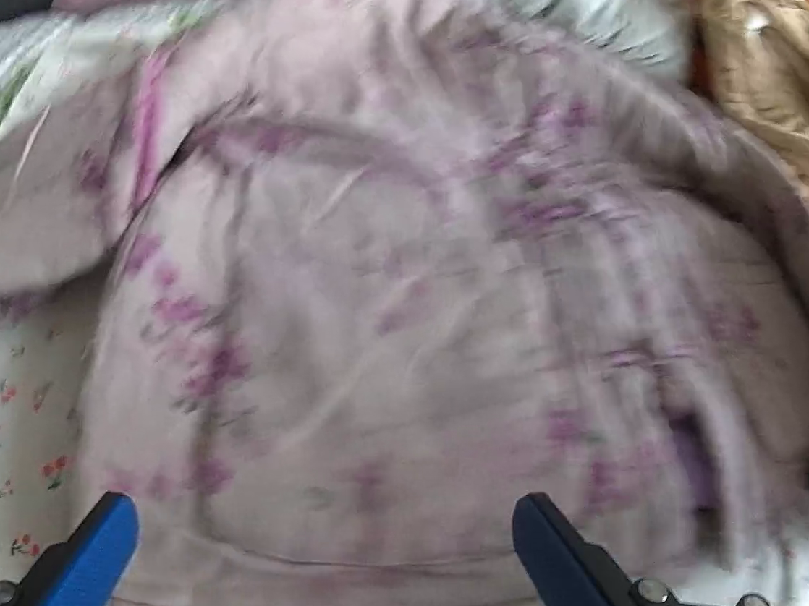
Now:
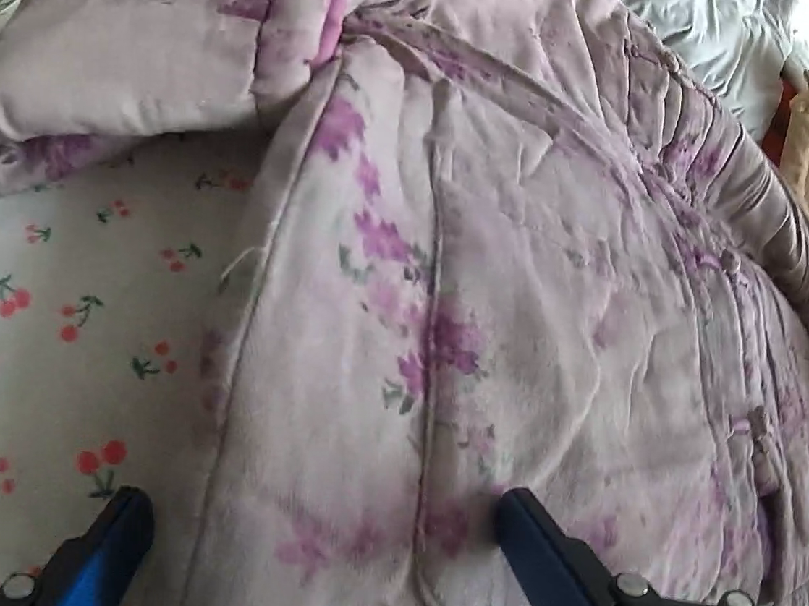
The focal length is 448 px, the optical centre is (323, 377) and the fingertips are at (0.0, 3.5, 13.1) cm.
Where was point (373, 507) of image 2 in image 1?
[164, 466]
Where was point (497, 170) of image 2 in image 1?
[290, 223]
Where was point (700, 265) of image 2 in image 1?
[544, 221]
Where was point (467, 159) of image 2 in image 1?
[259, 225]
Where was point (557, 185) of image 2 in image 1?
[352, 213]
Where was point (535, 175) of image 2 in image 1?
[330, 213]
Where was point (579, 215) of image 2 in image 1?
[377, 229]
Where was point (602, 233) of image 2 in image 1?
[404, 236]
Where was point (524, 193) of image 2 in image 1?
[314, 233]
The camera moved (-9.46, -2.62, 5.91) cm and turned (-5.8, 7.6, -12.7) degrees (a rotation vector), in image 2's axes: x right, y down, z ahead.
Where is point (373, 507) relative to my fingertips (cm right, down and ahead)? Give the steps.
In image 1: (164, 466)
Lens distortion: small
With the camera's turn undone = (164, 466) rotated by (5.8, -7.6, 12.7) degrees = (84, 378)
Shift in x = 84 - 373 = -289 px
Pixels from centre = 84 - 323 = -239 px
Depth = (focal length * move right - pixels from centre * move ahead) / shift = (448 * (-9.46) - (-239) * 5.91) / (-289) = (-4238.08 - (-1412.49)) / (-289) = -2825.59 / (-289) = 9.8 cm
Right of the camera = (x - centre x) * depth / focal length = (373 - 323) * 9.8 / 448 = 1.1 cm
Down from the camera = (y - centre y) * depth / focal length = (507 - 377) * 9.8 / 448 = 2.8 cm
From the fingertips = (right, down, depth) - fingertips = (1.1, 2.8, 9.8) - (0.0, 3.5, 13.1) = (1.1, -0.7, -3.3) cm
Would closing now pinch that exact spot? maybe
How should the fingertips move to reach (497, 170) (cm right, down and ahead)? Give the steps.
In image 1: (290, 223)
Lens distortion: too large to triangulate
Depth ~ 13.9 cm
Right of the camera ~ 6.2 cm
Down from the camera ~ -7.4 cm
From the fingertips = (right, down, depth) - fingertips = (6.2, -7.4, 13.9) - (0.0, 3.5, 13.1) = (6.2, -10.9, 0.8) cm
Would closing now pinch that exact spot? no
